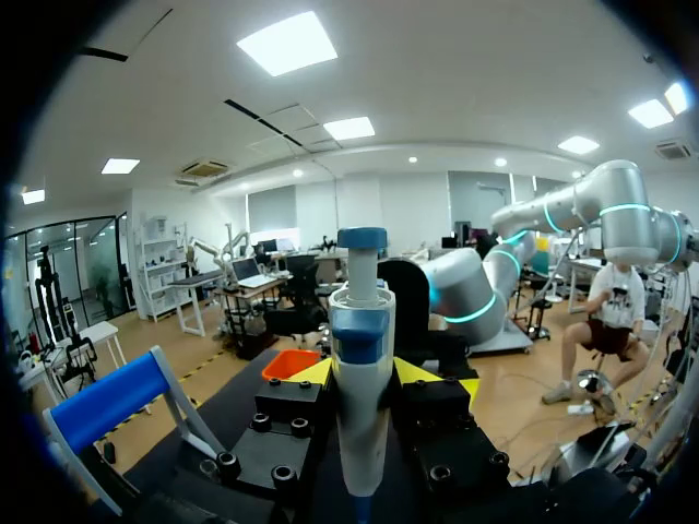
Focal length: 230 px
Query: From where the camera is, is the spot at <377, 168> the more distant one compared to the spot at <260, 195>?
Result: no
Query: Can you tell how far the spot at <410, 241> is from the camera?
Result: ~16.7 feet
Query: What's the camera's distance to the spot at <250, 166>?
Result: ~12.2 feet
Query: depth from camera for the spot at <164, 247>
Result: ~11.2 feet
Query: distance camera the spot at <237, 333>
Result: ~7.9 feet
Query: Could you tell me how far apart the spot at <271, 336> and the spot at <250, 166> really are?
Result: ~10.5 feet
